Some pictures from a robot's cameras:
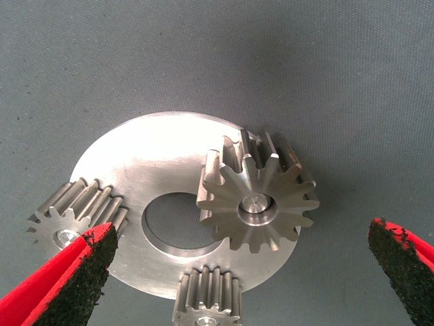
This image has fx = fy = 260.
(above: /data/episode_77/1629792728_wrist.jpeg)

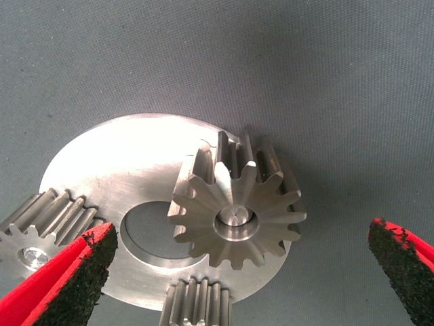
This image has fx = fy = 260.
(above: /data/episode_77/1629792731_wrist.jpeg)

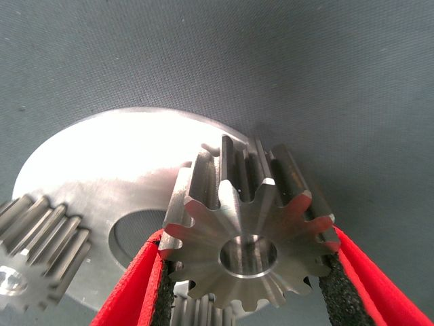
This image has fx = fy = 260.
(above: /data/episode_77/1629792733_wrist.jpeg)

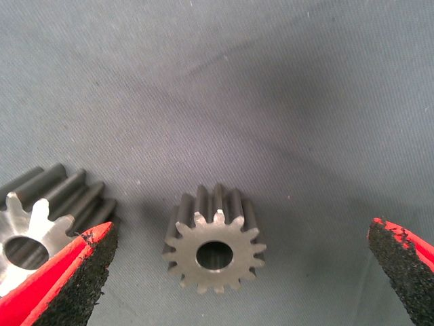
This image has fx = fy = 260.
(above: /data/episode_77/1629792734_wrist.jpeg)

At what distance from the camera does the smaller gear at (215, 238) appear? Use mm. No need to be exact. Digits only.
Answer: 103
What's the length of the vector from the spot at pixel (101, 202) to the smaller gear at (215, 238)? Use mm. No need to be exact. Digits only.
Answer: 57
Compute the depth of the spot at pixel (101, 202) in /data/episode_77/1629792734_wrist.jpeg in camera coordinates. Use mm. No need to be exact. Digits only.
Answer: 119
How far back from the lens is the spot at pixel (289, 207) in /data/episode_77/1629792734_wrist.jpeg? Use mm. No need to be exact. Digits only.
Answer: 127
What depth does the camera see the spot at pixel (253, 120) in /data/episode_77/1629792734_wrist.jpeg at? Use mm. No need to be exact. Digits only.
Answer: 112
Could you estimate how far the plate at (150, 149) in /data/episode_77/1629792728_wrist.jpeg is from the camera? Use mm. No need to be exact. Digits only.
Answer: 132
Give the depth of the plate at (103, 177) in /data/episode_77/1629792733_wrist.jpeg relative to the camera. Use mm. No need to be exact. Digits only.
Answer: 106
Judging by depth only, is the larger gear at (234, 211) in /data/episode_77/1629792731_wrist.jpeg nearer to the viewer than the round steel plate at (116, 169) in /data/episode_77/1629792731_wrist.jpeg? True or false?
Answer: true
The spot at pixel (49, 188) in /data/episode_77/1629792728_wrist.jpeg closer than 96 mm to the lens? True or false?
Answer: false
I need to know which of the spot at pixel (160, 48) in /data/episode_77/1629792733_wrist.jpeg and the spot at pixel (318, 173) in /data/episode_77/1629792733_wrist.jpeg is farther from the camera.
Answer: spot at pixel (318, 173) in /data/episode_77/1629792733_wrist.jpeg
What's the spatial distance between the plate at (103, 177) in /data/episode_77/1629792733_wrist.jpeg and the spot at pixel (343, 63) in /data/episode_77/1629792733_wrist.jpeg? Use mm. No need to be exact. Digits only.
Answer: 101
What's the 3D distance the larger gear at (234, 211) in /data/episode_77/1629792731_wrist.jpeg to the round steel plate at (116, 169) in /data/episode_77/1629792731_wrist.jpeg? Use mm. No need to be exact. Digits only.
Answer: 61
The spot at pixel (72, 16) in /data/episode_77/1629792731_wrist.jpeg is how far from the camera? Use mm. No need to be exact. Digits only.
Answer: 99
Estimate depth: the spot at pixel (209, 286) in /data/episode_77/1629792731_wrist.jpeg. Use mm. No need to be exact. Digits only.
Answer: 161
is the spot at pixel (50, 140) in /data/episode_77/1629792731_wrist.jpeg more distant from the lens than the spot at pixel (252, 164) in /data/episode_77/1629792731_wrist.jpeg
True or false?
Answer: true
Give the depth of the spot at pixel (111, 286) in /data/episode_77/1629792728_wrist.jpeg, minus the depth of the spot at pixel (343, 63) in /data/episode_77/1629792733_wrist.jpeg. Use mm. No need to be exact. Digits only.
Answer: 99
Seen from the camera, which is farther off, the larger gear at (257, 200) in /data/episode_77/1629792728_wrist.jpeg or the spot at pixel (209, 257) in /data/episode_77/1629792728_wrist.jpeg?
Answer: spot at pixel (209, 257) in /data/episode_77/1629792728_wrist.jpeg
